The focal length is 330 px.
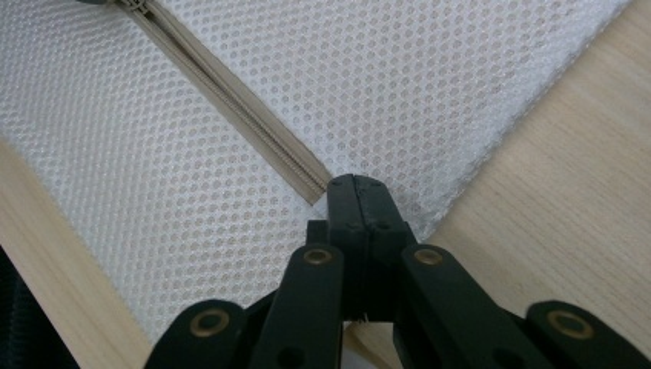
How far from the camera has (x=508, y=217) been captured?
0.345 feet

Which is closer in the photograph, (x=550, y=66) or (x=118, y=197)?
(x=550, y=66)

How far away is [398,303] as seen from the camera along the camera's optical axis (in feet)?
0.240

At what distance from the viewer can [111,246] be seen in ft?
0.422

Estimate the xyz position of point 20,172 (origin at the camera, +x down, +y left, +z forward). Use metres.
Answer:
(-0.005, 0.130, 0.142)

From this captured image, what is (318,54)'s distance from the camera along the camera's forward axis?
12.2 cm

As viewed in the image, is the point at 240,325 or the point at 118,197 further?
the point at 118,197

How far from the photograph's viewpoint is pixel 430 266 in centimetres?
6.6

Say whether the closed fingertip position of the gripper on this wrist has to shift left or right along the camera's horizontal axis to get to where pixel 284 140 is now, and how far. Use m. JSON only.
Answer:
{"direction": "left", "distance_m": 0.023}

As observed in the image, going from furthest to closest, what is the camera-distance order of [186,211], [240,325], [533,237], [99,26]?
[99,26]
[186,211]
[533,237]
[240,325]

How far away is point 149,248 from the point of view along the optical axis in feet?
0.412

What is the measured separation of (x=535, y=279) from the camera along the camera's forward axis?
3.98 inches

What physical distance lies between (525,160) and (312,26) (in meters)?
0.088

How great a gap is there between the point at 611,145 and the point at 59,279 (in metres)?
0.202

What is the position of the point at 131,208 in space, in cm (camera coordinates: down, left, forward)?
(0.9, 7.6, 13.0)

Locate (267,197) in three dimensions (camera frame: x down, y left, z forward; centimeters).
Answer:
(0.5, 2.0, 11.9)

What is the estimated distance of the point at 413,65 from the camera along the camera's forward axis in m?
0.116

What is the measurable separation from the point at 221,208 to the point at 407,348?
81mm

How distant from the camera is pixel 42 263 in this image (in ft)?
0.436

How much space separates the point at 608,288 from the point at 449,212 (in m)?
0.049

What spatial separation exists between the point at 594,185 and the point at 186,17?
0.159m

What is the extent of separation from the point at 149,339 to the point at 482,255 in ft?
0.390

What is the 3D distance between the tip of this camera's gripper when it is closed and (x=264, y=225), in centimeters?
3.2

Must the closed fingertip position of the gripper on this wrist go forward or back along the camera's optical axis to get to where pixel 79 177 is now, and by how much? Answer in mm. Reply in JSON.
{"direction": "forward", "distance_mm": 24}

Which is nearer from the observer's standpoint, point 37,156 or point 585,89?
point 585,89

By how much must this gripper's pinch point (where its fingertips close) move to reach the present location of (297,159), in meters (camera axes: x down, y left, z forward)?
(-0.015, 0.019, 0.006)

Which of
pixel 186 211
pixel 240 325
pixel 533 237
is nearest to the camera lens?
pixel 240 325
